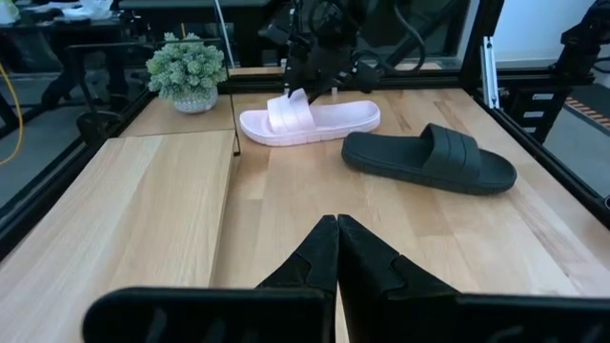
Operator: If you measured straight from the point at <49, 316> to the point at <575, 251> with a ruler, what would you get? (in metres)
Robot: Just about 0.527 metres.
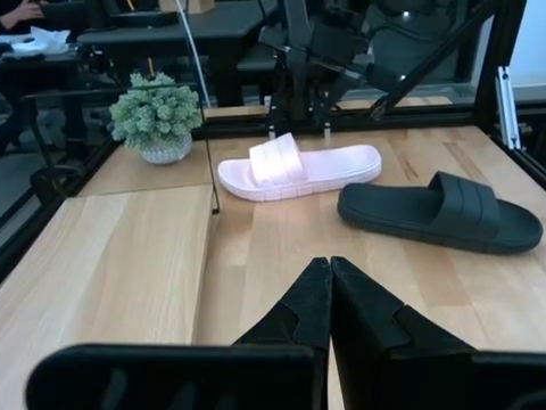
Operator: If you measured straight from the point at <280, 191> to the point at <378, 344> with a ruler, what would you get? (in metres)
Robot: Just about 0.479 metres.
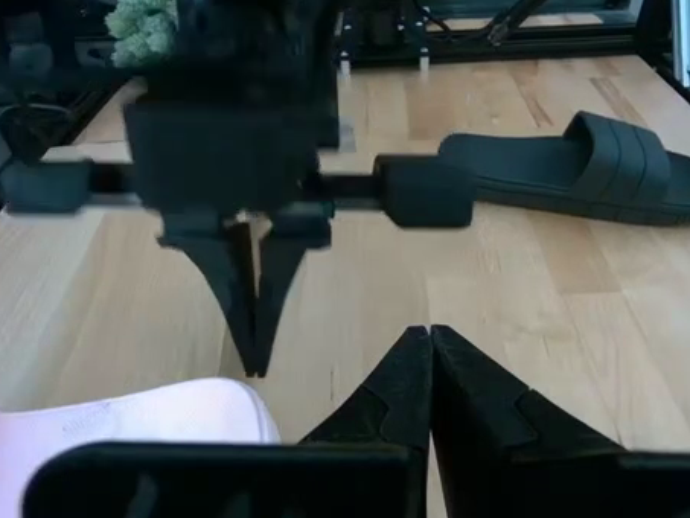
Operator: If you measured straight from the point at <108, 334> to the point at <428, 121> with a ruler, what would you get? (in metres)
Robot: Just about 0.400 metres.
